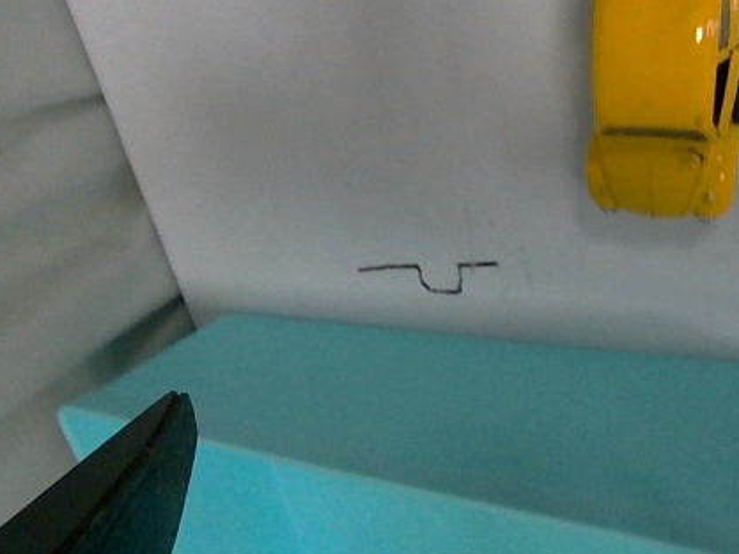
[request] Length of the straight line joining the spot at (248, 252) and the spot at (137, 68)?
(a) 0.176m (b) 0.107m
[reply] b
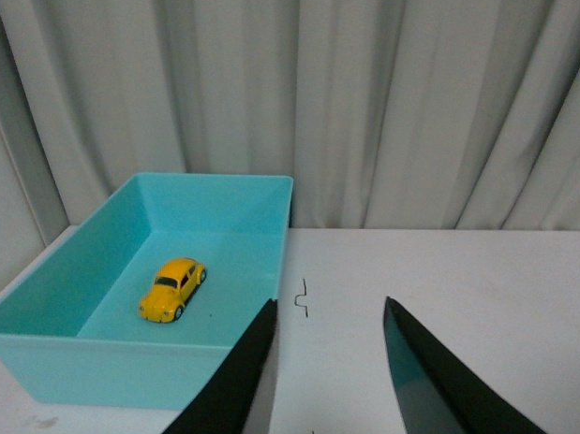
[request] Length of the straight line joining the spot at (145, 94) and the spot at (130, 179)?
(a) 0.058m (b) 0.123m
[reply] b
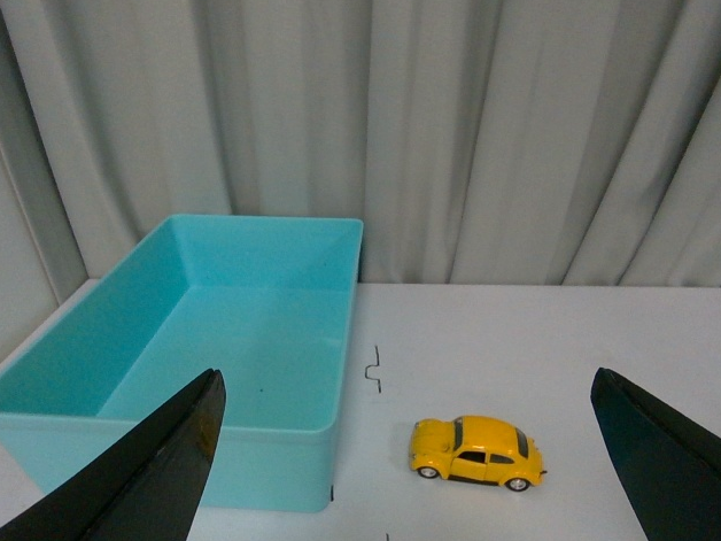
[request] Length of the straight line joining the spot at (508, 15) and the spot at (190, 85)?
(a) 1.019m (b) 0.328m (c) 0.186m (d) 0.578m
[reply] b
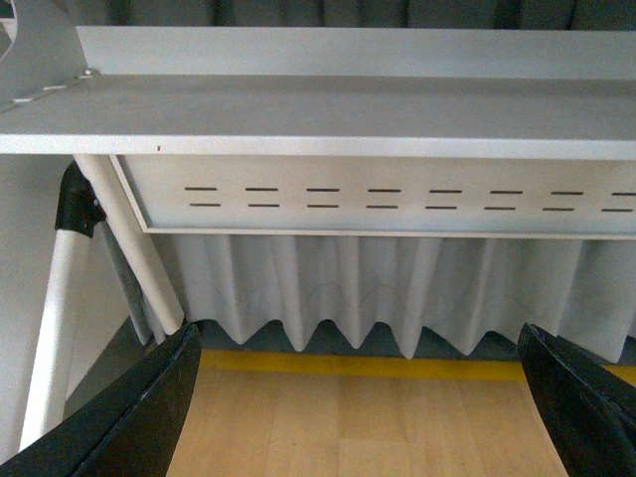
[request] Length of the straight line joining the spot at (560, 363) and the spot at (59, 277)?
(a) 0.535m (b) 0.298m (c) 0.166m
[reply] a
